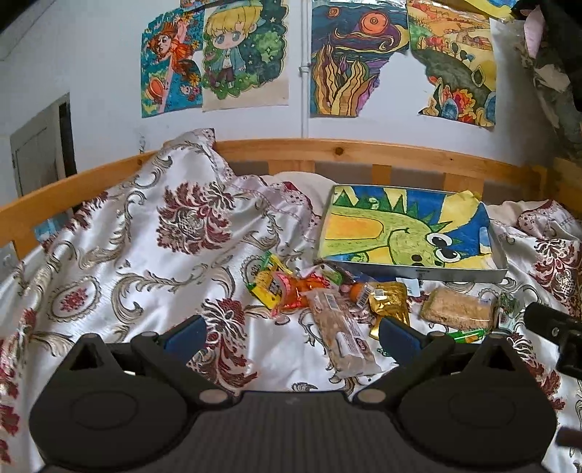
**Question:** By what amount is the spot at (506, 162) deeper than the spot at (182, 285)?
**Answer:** ~13.3 cm.

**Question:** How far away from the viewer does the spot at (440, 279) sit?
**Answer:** ~39.5 cm.

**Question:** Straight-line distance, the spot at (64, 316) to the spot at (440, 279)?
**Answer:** ~53.3 cm.

